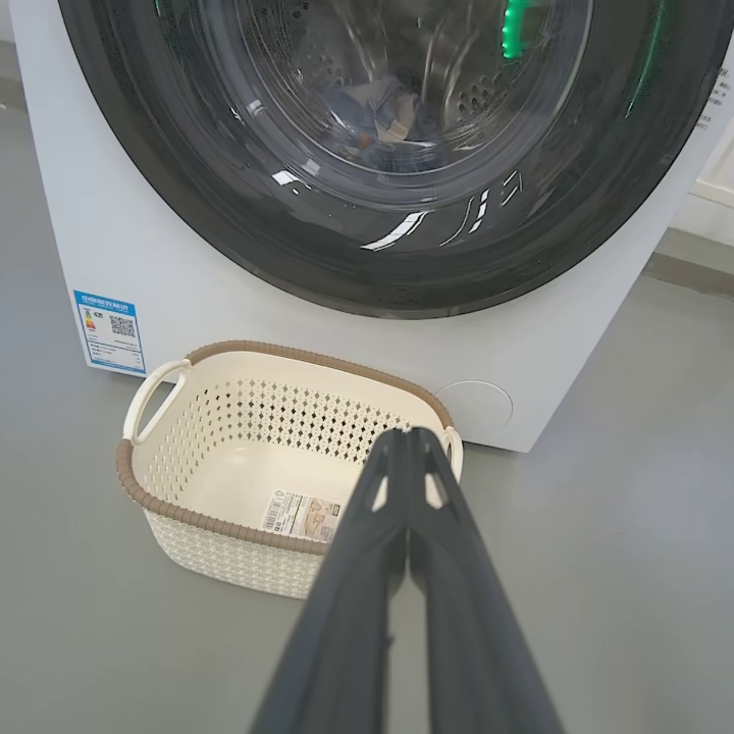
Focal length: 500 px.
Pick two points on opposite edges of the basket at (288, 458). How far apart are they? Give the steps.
Real size ≈ 22.9 cm
Edges: (255, 588), (316, 355)
Apparent size = sqrt((316 - 255)^2 + (588 - 355)^2) = 241 px
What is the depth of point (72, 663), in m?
0.38
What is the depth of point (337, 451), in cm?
58.1
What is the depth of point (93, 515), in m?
0.47
